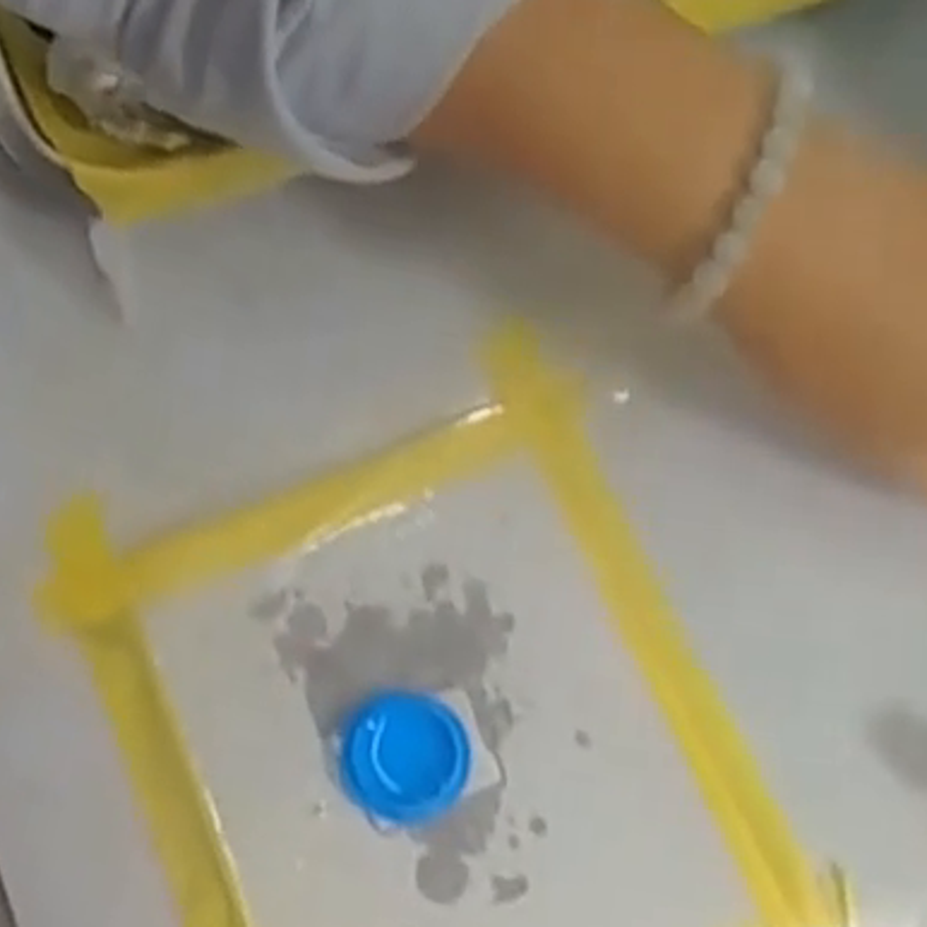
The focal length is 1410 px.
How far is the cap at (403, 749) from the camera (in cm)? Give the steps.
Edge pixels: (334, 756), (473, 756)
Actual span ≈ 3.2 cm
Apparent span = 473 - 334 = 139 px
Depth = focal length × actual span / apparent span = 1410 × 3.2 / 139 = 32.5 cm
